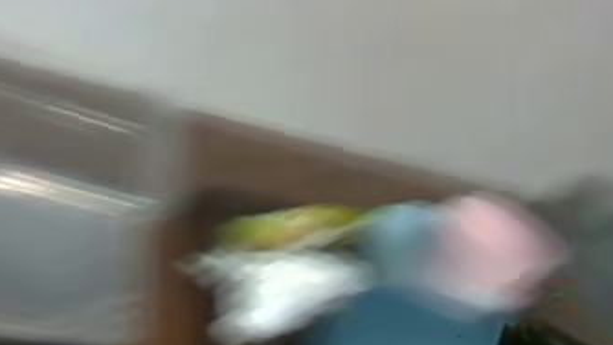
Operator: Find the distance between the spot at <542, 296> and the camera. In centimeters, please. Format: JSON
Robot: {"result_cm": 62.1}
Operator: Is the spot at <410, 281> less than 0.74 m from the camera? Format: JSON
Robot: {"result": true}
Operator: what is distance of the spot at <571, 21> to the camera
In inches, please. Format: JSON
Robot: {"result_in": 29.7}
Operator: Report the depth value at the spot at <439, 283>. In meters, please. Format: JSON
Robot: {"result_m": 0.447}
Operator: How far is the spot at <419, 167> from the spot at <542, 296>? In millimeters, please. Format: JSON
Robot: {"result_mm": 235}
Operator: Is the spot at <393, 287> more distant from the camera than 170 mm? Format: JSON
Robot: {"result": true}
